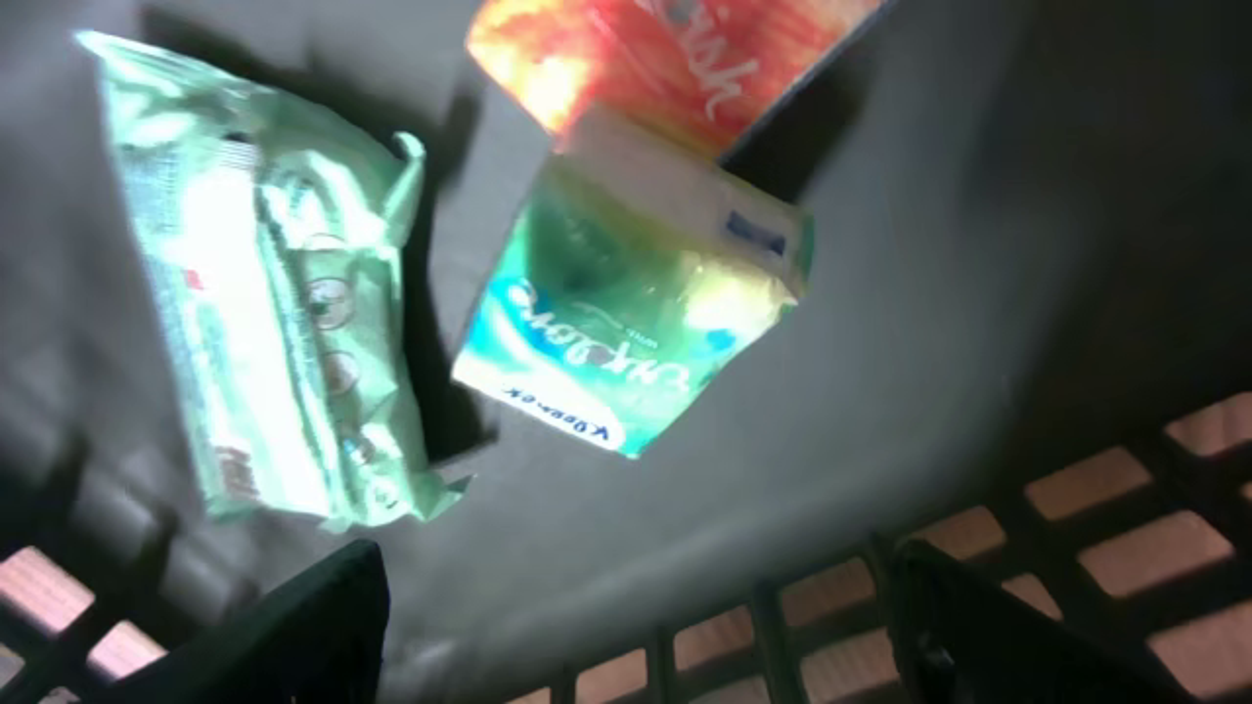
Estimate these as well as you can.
Is the mint-green plastic packet at (270, 198) to the left or right of the teal printed packet at (650, 274) in the image? Left.
Does the teal printed packet at (650, 274) measure wider than 1 in? Return a boolean. True
